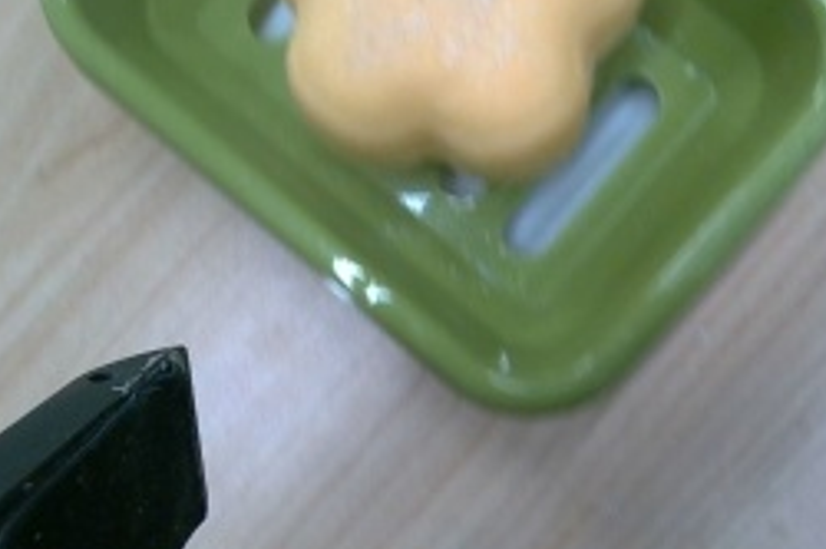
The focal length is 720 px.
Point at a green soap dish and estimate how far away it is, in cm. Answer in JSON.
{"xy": [705, 213], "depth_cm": 12.1}
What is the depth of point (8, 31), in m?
0.17
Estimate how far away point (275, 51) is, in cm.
14.5
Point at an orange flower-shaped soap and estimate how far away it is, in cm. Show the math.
Position in the image: (457, 54)
Edges: (289, 72), (593, 72)
Apparent size = 593 − 289 = 304 px
Real size ≈ 4.9 cm
Distance from the camera = focal length × real size / apparent size = 720 × 4.9 / 304 = 11.6 cm
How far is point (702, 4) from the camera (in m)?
0.13
